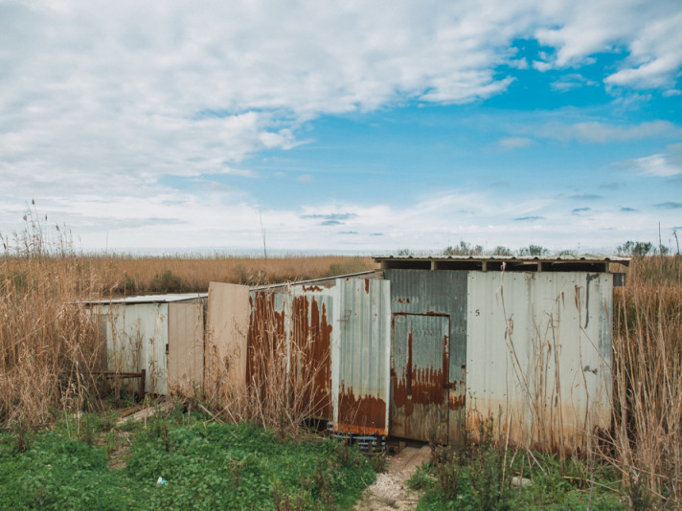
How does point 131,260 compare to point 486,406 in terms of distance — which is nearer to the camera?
point 486,406

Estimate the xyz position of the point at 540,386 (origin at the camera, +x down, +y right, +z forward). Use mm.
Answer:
(1172, 1784, 3914)

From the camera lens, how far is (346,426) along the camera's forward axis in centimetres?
490

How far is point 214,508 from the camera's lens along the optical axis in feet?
10.9

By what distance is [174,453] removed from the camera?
399cm

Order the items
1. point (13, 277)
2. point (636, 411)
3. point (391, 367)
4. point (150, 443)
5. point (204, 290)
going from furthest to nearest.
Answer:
point (204, 290), point (13, 277), point (391, 367), point (150, 443), point (636, 411)

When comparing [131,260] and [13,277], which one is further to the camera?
[131,260]

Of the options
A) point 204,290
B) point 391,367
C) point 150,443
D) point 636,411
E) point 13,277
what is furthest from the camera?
point 204,290

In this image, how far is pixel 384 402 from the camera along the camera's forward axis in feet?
16.0

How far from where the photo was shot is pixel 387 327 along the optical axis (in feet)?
16.1

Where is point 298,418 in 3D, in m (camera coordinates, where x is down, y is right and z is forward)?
(1.74, -0.46, 4.58)

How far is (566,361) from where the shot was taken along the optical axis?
4.51m

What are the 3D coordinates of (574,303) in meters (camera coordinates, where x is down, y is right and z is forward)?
(0.50, 2.39, 4.49)

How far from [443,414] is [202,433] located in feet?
8.52

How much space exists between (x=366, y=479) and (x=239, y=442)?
50.2 inches

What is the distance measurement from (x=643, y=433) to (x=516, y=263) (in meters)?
2.34

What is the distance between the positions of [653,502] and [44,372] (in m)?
5.94

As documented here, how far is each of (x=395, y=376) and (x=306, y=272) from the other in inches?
624

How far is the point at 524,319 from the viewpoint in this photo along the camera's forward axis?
4.63m

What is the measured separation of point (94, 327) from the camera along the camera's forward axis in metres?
5.99

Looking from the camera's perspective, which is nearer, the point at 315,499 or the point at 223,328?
the point at 315,499

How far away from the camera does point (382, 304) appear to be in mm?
4888

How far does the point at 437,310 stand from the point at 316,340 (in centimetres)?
143
